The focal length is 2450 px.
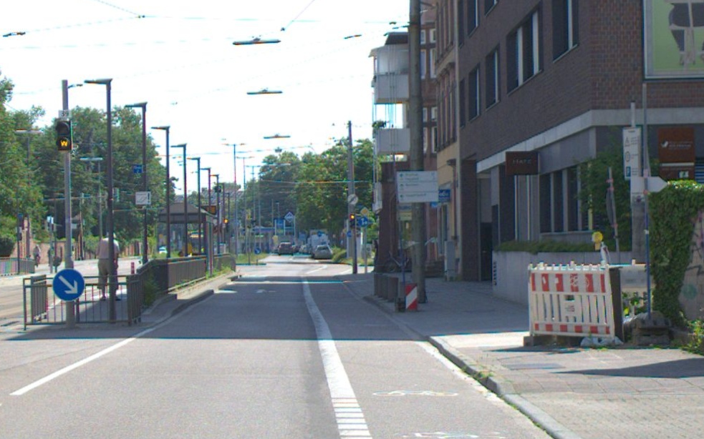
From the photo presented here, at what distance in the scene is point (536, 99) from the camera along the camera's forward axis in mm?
66531

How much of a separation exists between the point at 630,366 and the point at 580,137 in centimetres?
2830

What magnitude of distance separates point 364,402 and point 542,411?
192 cm

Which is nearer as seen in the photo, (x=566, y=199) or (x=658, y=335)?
(x=658, y=335)

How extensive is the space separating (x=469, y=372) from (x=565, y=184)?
106 ft

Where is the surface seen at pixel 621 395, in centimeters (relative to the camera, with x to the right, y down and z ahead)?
(269, 175, 2452)

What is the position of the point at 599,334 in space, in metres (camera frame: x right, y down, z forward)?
(3.36, 1.56, 33.47)

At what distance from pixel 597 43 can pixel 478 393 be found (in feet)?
96.9

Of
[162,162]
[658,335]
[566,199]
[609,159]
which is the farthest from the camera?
[566,199]

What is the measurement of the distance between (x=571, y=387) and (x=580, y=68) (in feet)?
103

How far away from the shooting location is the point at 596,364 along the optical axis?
29.5 meters

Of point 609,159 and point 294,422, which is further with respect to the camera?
point 609,159

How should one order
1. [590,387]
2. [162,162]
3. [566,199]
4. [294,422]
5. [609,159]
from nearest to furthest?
[294,422] < [590,387] < [609,159] < [162,162] < [566,199]

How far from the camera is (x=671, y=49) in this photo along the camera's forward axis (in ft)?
165

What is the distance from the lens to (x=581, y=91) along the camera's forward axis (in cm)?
5618

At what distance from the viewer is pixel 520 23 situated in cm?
7197

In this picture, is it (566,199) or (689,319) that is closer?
(689,319)

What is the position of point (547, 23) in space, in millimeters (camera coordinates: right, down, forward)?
(5232, -5200, 66044)

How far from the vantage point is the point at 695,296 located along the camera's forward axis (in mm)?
34103

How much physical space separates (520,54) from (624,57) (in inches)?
840

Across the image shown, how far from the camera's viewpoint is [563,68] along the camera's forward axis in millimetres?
59987

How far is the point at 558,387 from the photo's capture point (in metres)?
25.9

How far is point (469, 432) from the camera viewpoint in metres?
20.6
